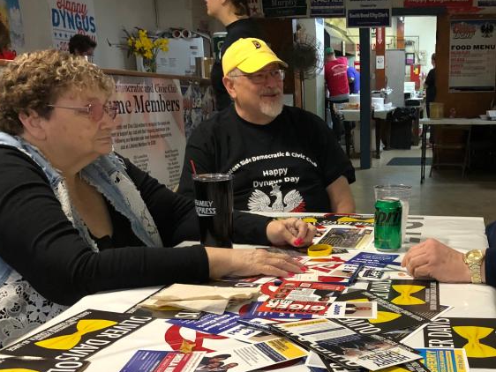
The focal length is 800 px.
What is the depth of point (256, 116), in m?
2.639
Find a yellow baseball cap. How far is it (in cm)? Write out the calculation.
Location: (249, 55)
Edge pixels: (223, 58), (275, 54)
Apparent span = √((275 - 223)² + (58 - 54)²) = 52 px
True span ≈ 16.8 cm
Depth = focal length × true span / apparent span = 800 × 16.8 / 52 = 258.5 cm
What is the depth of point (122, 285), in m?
1.635
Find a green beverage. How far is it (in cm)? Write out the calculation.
Location: (387, 224)
Edge pixels: (387, 249), (388, 198)
Apparent span = √((388 - 387)² + (249 - 198)²) = 51 px
True span ≈ 12.4 cm
Depth = focal length × true span / apparent span = 800 × 12.4 / 51 = 194.5 cm
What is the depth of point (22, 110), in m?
1.756
